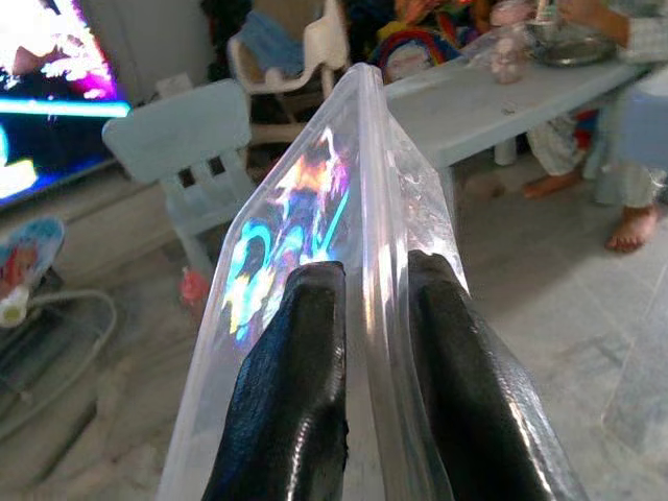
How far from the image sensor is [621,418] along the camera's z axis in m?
0.82

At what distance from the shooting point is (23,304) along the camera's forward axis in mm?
1069

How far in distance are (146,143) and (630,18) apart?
1.23 metres

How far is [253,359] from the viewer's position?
0.07 meters

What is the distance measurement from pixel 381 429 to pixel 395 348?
1.4cm

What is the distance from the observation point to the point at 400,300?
3.30 inches

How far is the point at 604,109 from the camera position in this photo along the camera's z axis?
1145 mm

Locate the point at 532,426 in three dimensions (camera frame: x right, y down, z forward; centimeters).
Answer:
(2.7, 2.5, 5.7)

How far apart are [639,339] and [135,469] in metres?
1.16

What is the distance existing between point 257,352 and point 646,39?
130.6 cm

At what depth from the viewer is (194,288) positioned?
1029mm

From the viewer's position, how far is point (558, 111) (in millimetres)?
968

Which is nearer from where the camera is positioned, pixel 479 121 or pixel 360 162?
pixel 360 162

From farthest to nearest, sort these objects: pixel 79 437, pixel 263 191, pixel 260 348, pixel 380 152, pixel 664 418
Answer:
pixel 79 437 → pixel 664 418 → pixel 263 191 → pixel 380 152 → pixel 260 348

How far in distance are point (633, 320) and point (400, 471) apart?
111.9 cm

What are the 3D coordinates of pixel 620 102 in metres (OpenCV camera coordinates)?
(0.680, -0.335, 0.996)

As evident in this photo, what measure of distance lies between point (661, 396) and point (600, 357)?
11.8 centimetres

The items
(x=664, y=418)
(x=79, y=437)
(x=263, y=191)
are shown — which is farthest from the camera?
(x=79, y=437)

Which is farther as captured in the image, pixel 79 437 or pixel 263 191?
pixel 79 437

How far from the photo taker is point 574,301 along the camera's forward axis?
1.03 meters

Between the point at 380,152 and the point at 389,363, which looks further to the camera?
the point at 380,152

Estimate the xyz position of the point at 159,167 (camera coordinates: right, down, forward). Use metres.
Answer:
(-0.461, -0.202, 1.109)

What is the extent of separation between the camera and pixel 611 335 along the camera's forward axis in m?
0.94
